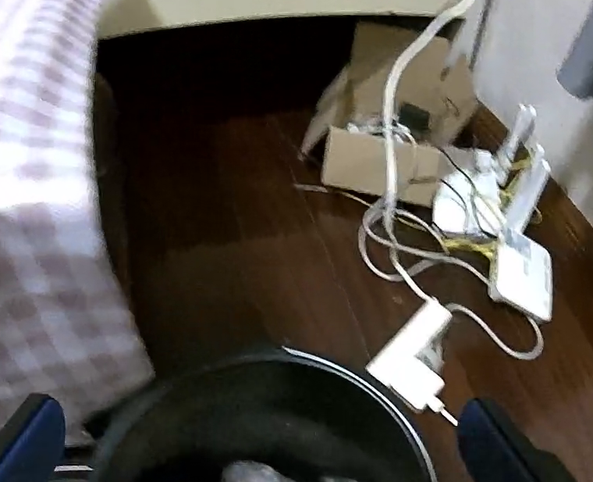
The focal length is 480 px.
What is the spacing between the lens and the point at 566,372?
0.62 meters

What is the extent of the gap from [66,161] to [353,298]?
1.788ft

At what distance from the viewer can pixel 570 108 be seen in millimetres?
725

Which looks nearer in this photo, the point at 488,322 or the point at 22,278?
the point at 22,278

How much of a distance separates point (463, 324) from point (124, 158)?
67.1 cm

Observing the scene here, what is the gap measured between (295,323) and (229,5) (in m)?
0.52

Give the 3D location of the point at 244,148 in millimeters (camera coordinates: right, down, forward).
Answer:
(-100, -182, 924)

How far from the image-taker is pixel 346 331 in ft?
2.15

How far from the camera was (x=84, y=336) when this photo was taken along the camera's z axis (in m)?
0.24

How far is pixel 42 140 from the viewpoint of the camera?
20.8 centimetres

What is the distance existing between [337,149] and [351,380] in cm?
52.5

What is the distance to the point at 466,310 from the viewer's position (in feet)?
2.24

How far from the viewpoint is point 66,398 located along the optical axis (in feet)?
0.91

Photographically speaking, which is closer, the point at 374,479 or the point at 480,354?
the point at 374,479

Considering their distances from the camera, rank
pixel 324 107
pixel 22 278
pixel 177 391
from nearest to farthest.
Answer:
pixel 22 278 → pixel 177 391 → pixel 324 107

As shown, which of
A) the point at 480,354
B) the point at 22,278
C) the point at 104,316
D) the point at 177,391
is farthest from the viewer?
the point at 480,354

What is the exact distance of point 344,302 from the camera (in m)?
0.69

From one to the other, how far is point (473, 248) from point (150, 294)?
491 millimetres

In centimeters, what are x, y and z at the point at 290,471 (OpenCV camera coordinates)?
(-0.3, 24.8, 47.7)

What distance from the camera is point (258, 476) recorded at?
45.1cm

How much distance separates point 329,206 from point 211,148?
0.27m

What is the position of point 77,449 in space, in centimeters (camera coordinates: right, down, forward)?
(-21.8, 20.9, 41.3)

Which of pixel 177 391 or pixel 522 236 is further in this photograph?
pixel 522 236
